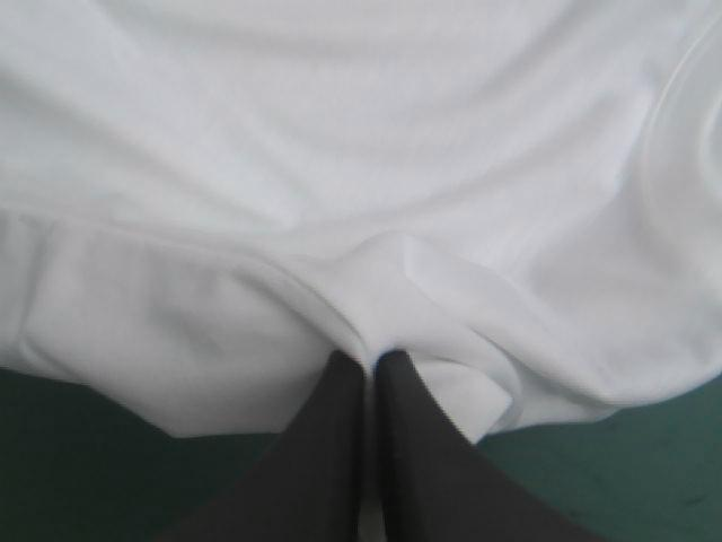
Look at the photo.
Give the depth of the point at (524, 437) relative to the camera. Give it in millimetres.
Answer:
approx. 209 mm
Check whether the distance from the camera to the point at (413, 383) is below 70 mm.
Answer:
nope
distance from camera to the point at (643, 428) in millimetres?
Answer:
approx. 206 mm
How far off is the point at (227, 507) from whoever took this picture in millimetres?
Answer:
approx. 66 mm
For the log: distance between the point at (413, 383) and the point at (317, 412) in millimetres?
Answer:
approx. 20 mm
